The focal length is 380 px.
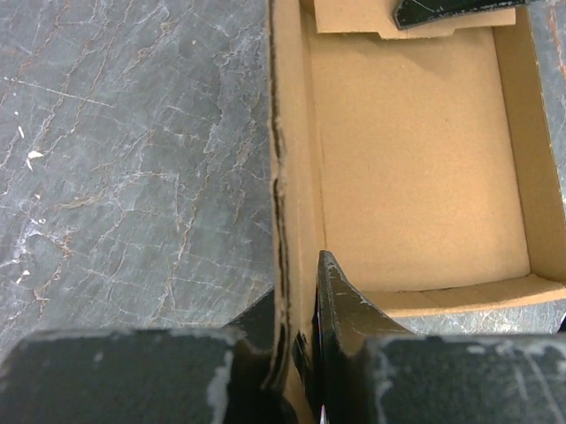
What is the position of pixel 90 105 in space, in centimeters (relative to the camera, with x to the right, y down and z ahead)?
(-12.2, -6.8, 25.4)

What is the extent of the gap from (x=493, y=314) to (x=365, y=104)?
154 millimetres

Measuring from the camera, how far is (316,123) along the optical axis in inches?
9.34

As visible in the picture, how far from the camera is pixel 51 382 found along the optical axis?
3.3cm

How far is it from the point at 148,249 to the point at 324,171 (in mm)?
117

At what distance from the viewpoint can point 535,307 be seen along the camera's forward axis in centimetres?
22.4

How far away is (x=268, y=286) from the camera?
0.763ft

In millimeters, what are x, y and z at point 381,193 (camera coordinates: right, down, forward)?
(61, -11, 230)

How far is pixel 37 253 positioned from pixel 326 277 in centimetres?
20.4

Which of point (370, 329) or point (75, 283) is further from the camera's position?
point (75, 283)

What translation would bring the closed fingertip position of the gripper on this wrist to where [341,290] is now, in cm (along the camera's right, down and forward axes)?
(0.3, 0.2, -4.8)

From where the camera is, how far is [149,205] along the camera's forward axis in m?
0.243

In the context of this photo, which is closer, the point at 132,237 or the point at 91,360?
the point at 91,360

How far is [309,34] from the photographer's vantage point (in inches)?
10.25

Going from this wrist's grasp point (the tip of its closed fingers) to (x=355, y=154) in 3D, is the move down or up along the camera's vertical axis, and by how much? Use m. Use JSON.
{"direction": "up", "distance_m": 0.055}

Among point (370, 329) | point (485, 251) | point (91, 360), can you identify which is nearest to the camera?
point (91, 360)

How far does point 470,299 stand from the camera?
0.686ft

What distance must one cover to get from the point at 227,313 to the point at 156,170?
98 mm

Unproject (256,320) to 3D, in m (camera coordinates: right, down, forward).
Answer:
(-0.006, 0.023, 0.083)

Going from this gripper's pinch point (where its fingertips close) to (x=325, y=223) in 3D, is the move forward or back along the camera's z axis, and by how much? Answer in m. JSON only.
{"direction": "forward", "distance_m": 0.082}

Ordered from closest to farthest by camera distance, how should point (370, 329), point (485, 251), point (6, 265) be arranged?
1. point (370, 329)
2. point (485, 251)
3. point (6, 265)

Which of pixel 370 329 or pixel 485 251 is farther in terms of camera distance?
pixel 485 251

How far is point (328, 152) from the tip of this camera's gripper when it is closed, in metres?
0.106

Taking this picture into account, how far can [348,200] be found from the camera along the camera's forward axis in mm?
231

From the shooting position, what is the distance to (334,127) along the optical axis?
23.8 cm

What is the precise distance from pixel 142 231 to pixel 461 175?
197 mm

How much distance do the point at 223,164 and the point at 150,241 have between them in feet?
0.210
